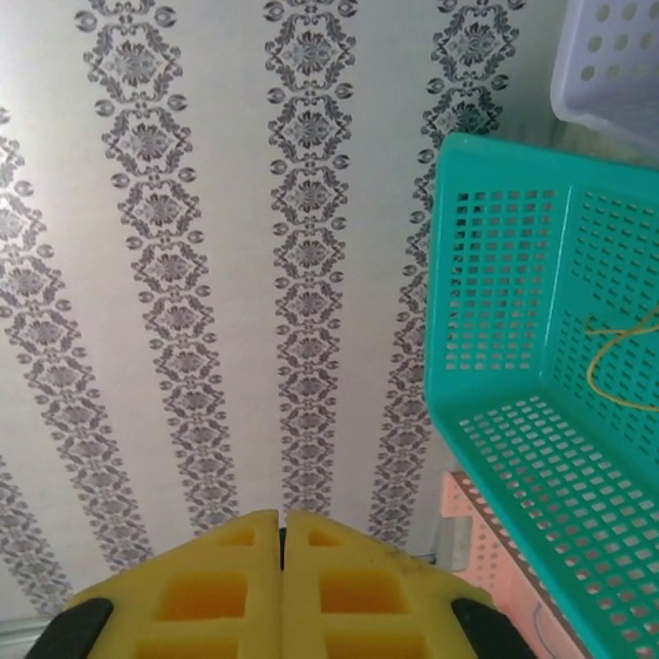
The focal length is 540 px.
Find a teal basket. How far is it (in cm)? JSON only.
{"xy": [553, 243], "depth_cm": 44.8}
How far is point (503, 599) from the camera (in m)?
0.623
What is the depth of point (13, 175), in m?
0.439
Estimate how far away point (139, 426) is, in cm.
63.9
